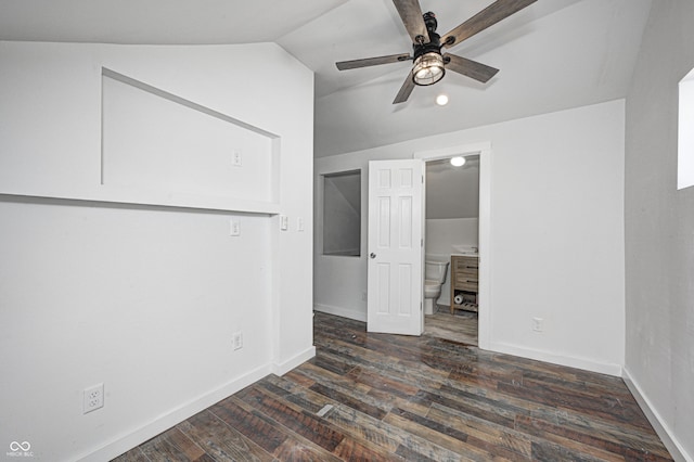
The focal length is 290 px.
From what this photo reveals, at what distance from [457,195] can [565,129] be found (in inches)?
75.5

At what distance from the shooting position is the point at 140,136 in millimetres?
1669

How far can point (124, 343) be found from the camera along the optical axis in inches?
61.8

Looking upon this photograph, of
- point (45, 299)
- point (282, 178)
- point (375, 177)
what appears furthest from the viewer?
point (375, 177)

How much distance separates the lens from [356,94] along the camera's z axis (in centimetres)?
307

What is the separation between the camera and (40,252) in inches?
51.4

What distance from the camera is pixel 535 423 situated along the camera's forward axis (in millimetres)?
1782

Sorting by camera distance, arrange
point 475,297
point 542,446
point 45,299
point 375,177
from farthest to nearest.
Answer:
point 475,297, point 375,177, point 542,446, point 45,299

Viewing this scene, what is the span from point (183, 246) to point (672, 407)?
297 cm

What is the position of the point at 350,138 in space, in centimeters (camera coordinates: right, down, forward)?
(5, -120, 368)

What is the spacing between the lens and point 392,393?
211cm

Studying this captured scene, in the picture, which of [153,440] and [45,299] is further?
[153,440]

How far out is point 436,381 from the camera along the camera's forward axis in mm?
2277

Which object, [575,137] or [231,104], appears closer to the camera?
[231,104]

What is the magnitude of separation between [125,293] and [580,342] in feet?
11.4

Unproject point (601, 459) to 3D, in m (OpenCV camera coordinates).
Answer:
(1.34, 1.21, 1.51)

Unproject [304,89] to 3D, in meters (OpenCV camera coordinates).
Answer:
(-0.39, -1.29, 2.60)

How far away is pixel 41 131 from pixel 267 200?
4.43 feet

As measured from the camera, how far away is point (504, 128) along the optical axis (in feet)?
9.35

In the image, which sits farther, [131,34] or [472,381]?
[472,381]

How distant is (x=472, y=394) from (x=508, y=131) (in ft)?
7.90

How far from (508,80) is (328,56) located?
1576 mm

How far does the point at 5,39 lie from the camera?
1161 millimetres
